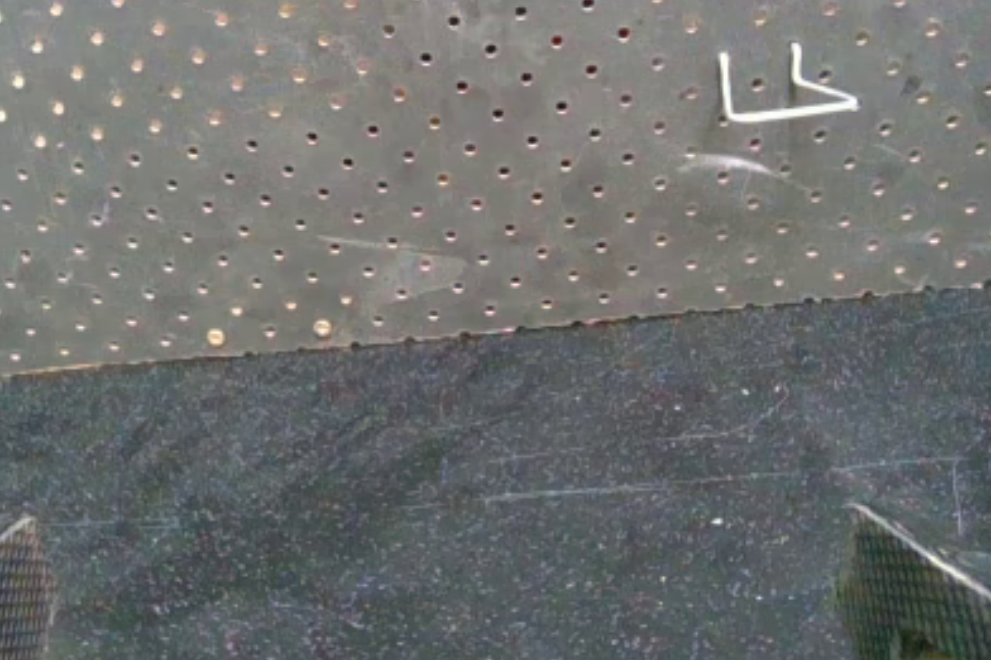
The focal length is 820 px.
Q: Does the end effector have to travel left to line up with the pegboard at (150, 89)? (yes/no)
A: Yes
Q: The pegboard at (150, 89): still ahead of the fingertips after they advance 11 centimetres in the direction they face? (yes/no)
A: Yes
